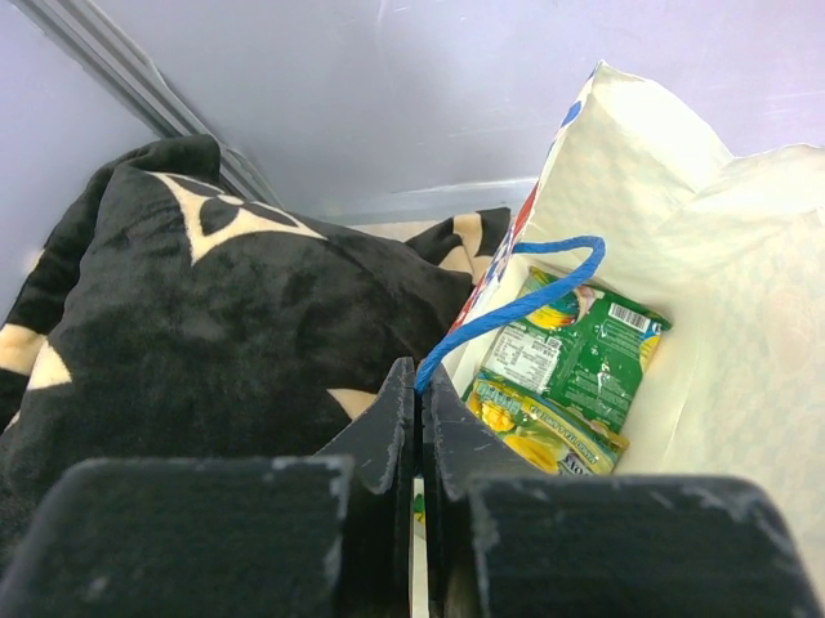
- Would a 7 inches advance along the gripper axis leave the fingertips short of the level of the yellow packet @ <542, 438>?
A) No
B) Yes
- A) No
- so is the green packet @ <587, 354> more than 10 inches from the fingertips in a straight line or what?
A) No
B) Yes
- B) Yes
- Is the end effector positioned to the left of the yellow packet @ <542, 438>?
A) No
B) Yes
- B) Yes
